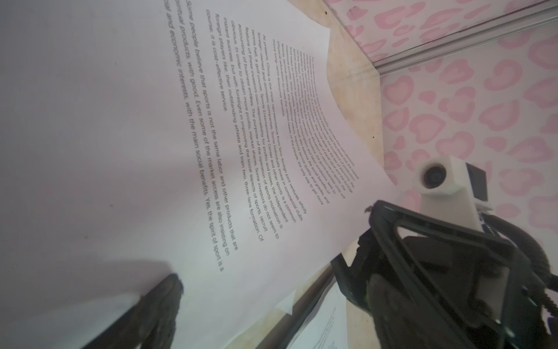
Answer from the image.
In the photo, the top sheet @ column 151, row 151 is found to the left of the gripper.
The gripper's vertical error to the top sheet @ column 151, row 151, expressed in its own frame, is 2.2 inches up.
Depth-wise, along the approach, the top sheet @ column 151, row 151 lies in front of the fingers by 0.8 inches.
